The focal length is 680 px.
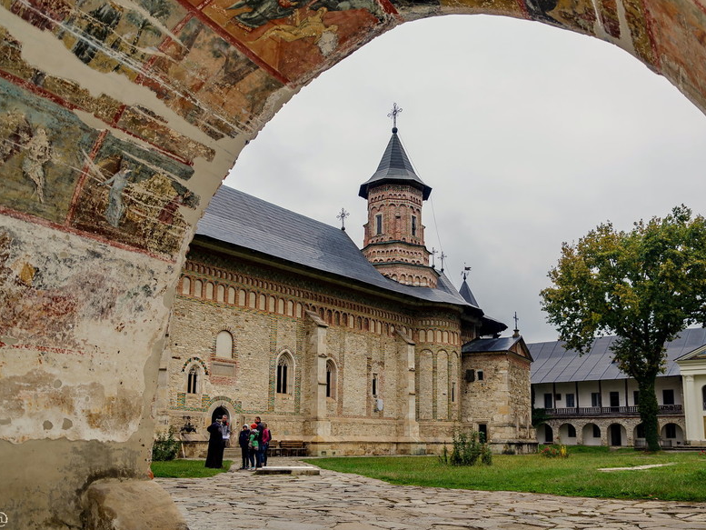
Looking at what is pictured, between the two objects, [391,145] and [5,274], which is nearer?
[5,274]

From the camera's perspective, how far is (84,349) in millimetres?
5564

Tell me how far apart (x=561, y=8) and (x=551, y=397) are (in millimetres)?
53264

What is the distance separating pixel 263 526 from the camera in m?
7.10

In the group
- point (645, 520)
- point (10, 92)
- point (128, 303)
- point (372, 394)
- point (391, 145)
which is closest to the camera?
point (10, 92)

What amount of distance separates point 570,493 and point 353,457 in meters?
15.1

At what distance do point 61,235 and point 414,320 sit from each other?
29.4 metres

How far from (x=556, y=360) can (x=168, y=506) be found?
5403cm

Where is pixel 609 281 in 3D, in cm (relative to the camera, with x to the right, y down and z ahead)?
(1149, 73, 3010)

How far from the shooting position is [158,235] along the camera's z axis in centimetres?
600

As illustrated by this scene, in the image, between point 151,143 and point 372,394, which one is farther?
point 372,394

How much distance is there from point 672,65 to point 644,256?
27260 millimetres

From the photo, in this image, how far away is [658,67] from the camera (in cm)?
405

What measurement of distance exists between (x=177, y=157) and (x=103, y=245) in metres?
0.96

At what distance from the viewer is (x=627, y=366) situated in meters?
30.9

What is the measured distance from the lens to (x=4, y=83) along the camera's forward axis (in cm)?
476

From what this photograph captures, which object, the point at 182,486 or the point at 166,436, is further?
the point at 166,436

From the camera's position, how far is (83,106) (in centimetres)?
512

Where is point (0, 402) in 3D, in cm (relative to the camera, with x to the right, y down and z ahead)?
(-258, 101, 505)

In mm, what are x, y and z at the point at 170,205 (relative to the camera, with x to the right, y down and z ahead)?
(-1594, -524, 5965)

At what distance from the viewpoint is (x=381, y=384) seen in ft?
102

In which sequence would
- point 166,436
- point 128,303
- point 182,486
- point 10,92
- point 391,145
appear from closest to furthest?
point 10,92
point 128,303
point 182,486
point 166,436
point 391,145

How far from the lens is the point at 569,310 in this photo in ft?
102
